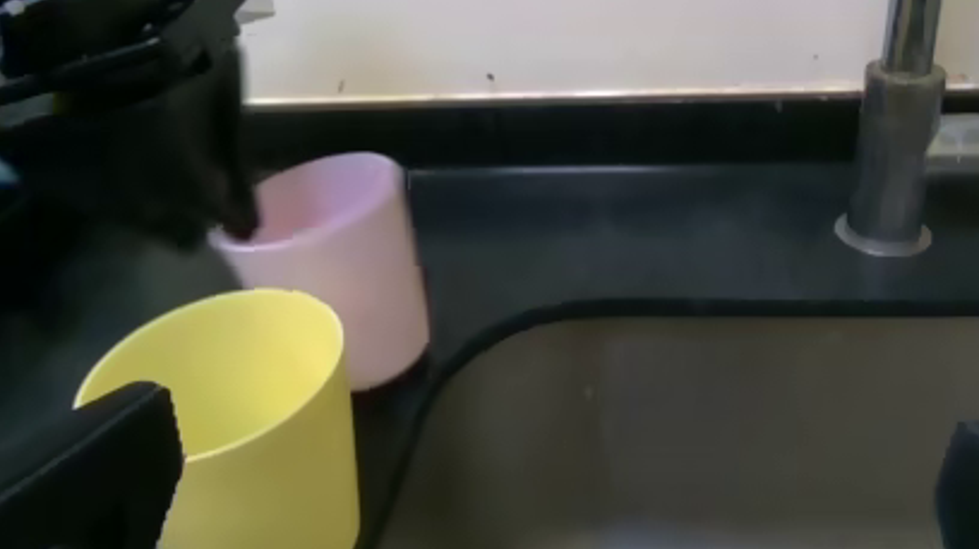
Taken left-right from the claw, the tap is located 17 centimeters to the right.
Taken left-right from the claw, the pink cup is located 9 centimeters to the left.
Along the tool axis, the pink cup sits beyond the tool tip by 18 centimeters.
